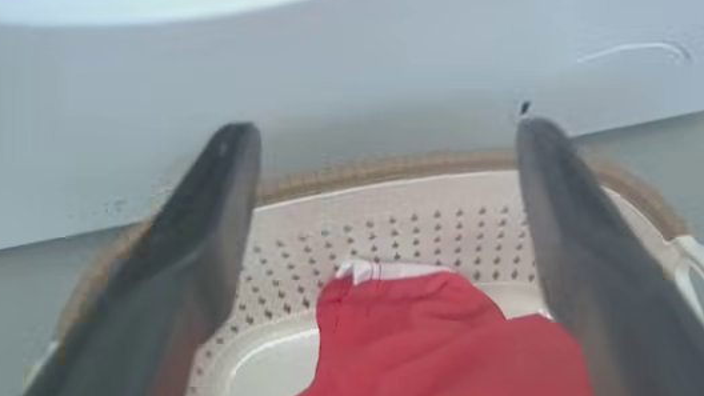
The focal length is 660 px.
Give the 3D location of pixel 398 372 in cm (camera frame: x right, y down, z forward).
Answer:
(2.4, 8.9, 35.2)

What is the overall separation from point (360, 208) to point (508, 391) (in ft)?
0.389

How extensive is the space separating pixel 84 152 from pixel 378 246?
6.88 inches

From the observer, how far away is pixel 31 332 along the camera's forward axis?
48.5cm

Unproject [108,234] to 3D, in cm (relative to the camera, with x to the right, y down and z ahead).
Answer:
(-17.1, 2.4, 48.4)

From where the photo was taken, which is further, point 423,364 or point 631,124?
point 631,124

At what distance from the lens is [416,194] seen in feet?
1.162

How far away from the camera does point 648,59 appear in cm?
37.4

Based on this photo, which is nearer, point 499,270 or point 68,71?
point 68,71

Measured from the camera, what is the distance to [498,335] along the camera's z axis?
1.166ft

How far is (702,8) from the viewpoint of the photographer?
33.5 cm

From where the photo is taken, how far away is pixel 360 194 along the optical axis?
0.349 m

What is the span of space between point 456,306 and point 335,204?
0.374 feet

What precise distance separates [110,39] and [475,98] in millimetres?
204

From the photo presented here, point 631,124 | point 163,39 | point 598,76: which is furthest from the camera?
point 631,124

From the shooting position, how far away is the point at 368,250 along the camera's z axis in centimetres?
40.7

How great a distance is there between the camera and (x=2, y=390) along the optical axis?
47.5 centimetres

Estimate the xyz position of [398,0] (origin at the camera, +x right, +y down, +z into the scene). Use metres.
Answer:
(0.021, -0.090, 0.293)

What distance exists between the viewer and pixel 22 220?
0.443 meters

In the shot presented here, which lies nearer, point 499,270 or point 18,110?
point 18,110

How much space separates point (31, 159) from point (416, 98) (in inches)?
8.50

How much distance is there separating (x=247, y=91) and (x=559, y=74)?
0.594 ft

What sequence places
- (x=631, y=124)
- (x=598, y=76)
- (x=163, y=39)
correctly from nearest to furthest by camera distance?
(x=163, y=39)
(x=598, y=76)
(x=631, y=124)
